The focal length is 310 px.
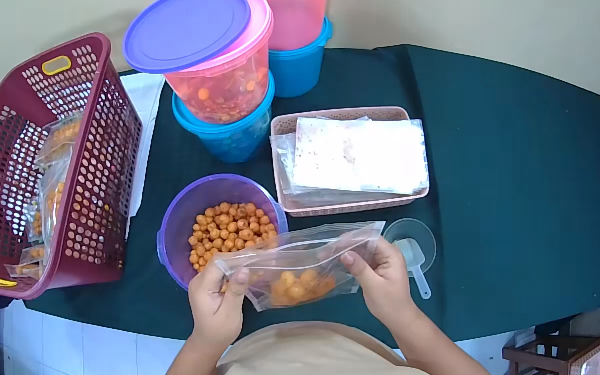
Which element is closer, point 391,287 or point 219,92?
point 391,287

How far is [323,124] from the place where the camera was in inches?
26.50

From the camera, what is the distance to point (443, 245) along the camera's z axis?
62.1 centimetres

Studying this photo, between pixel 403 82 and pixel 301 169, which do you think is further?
pixel 403 82

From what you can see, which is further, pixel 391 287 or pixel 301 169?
pixel 301 169

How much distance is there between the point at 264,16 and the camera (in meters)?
0.411

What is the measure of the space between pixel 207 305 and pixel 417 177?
50.6 centimetres

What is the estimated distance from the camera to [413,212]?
656mm

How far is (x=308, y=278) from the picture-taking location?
0.369 m

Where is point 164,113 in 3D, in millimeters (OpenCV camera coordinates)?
(-366, -212, 772)

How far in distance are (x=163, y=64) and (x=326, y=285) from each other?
37.9 centimetres

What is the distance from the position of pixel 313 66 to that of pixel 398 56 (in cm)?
27.7

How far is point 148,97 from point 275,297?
72.5cm

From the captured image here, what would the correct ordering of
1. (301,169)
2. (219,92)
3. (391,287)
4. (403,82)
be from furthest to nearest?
1. (403,82)
2. (301,169)
3. (219,92)
4. (391,287)

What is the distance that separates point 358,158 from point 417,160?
5.20 inches

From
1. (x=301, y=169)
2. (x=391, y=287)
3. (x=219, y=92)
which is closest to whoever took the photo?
(x=391, y=287)

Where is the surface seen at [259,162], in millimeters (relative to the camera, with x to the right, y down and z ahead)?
(-95, -60, 727)

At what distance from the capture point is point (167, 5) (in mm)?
417

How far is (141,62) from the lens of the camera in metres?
0.379

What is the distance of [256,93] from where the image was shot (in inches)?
21.01

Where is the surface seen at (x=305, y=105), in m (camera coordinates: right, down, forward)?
(0.016, -0.226, 0.828)

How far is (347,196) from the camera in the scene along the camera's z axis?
662mm

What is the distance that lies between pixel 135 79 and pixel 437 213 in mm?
930
